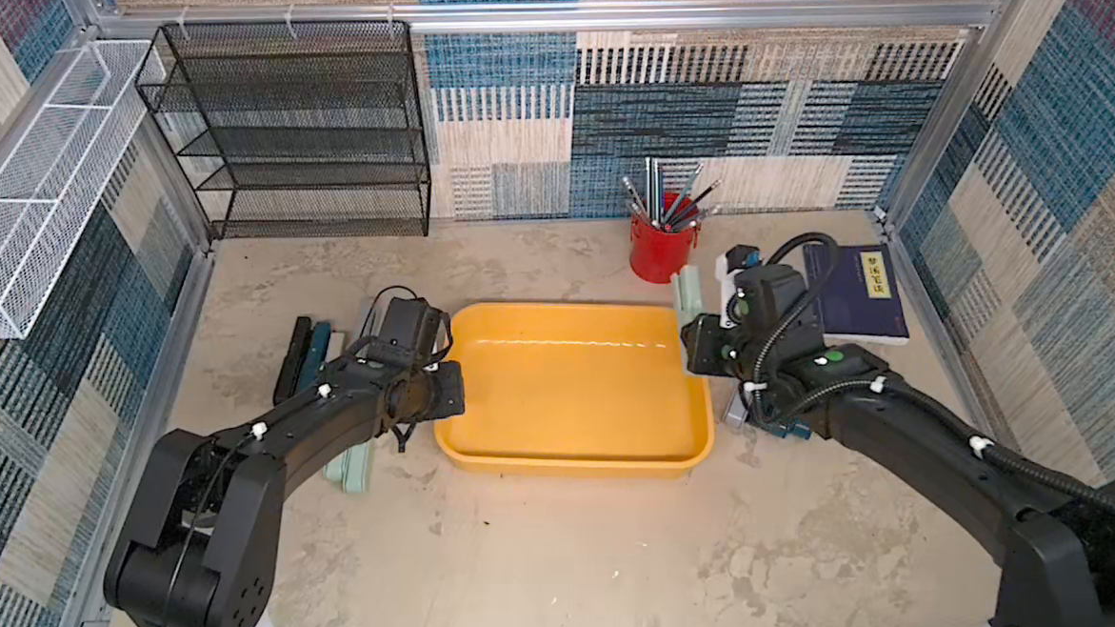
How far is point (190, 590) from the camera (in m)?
0.467
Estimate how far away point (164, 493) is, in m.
0.486
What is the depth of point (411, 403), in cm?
73.6
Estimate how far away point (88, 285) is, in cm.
95.0
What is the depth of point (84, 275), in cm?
93.9
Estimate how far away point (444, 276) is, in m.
1.164
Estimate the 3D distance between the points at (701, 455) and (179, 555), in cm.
60.4
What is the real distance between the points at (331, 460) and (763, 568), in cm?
55.0
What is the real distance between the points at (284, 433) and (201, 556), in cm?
10.0
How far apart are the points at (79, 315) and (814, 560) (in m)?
0.969
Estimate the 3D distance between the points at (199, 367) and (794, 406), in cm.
83.5
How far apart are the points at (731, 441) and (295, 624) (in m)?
0.592
